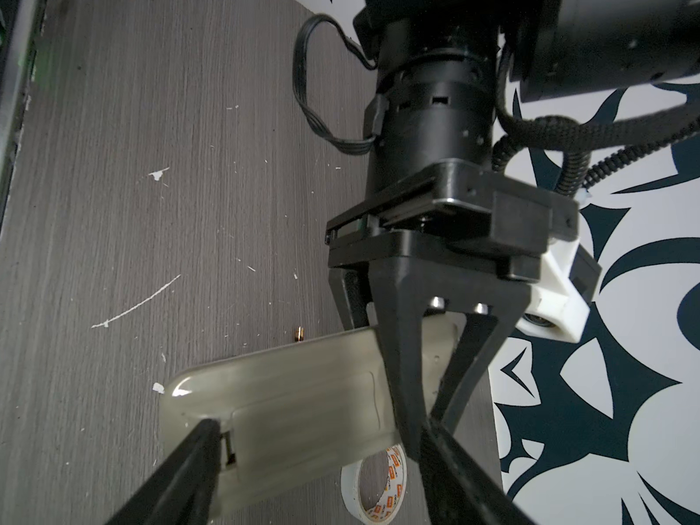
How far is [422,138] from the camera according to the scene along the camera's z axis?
0.125 metres

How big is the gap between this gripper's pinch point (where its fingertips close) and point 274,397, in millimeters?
20

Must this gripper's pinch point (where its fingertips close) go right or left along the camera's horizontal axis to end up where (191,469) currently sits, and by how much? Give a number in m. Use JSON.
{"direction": "left", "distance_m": 0.027}

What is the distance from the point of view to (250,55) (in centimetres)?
38.1

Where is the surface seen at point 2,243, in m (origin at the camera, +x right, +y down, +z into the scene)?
(-0.266, -0.014, 0.198)

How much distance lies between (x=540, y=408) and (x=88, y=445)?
679 mm

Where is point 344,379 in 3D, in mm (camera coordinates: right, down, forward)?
(-3, 43, 114)

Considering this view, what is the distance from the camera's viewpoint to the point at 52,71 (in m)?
0.238

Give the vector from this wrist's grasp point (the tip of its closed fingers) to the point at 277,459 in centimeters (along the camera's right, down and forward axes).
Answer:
(-1.5, 1.3, 0.7)

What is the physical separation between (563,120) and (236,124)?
333 mm

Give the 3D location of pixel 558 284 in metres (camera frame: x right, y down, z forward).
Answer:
(0.103, 0.011, 0.159)

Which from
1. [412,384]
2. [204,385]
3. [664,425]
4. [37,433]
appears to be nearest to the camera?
[204,385]

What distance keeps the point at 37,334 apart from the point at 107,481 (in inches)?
4.81

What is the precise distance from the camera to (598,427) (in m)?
0.525

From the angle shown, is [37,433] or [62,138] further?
[62,138]

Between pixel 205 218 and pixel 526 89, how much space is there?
0.286 m

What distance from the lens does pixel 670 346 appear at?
482 mm

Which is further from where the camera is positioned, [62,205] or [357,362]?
[62,205]

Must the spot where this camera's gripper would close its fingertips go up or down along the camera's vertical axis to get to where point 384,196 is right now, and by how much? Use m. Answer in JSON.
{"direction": "up", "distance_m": 0.076}

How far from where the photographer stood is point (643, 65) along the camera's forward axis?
12.5 cm

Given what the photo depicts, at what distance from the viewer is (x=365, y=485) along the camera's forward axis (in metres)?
0.374

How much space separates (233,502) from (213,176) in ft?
0.989

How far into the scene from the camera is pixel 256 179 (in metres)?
0.352

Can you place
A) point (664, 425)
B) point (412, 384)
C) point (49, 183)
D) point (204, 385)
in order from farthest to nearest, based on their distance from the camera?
point (664, 425) → point (49, 183) → point (412, 384) → point (204, 385)

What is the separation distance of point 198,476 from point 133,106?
0.340 m

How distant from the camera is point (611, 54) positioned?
0.401 ft

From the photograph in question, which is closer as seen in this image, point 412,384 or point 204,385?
point 204,385
